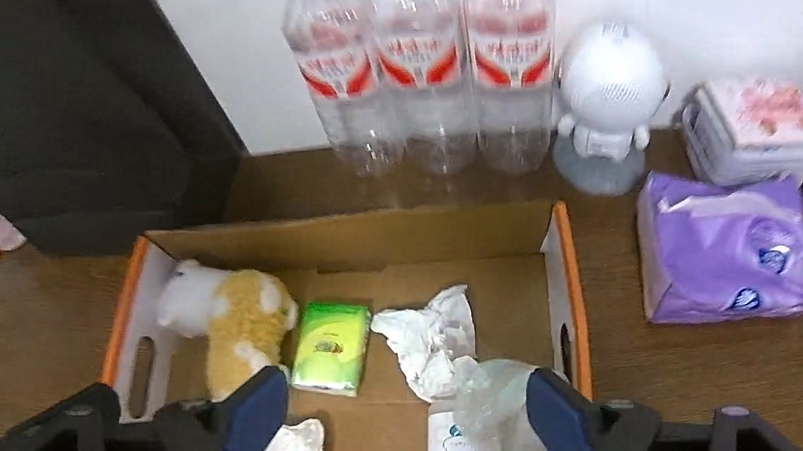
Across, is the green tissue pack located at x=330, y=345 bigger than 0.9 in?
Yep

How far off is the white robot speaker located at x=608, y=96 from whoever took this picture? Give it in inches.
13.3

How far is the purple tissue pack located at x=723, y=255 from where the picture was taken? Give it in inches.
12.4

